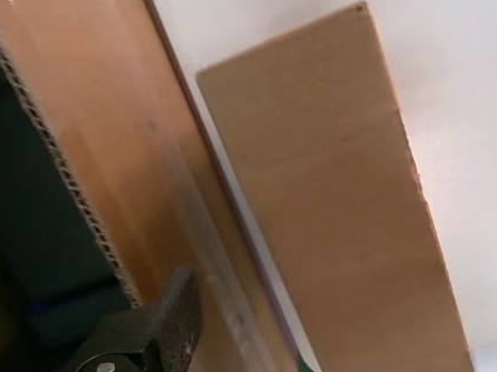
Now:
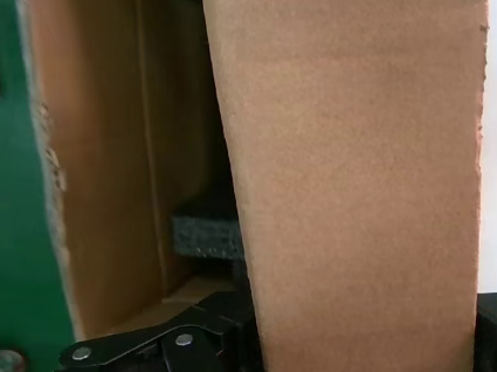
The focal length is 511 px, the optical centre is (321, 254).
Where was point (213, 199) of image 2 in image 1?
[11, 367]
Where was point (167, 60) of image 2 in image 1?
out of view
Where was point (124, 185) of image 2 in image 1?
out of view
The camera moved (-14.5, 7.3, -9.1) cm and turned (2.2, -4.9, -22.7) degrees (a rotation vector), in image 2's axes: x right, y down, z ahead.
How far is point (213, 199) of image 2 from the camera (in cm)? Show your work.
Same point in image 1: (11, 367)
Lens distortion: small
Without the rotation = (11, 367) rotated by (-2.2, 4.9, 22.7) degrees = (44, 266)
Shift in x = 44 - 213 = -169 px
Pixels from centre = 44 - 321 = -277 px
Depth = (focal length * move right - pixels from centre * move ahead) / shift = (511 * (-14.5) - (-277) * (-9.1)) / (-169) = (-7409.5 - 2520.7) / (-169) = -9930.2 / (-169) = 58.8 cm
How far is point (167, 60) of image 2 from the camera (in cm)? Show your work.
Same point in image 1: out of view, so can't triangulate
Estimated depth ≈ 51.3 cm
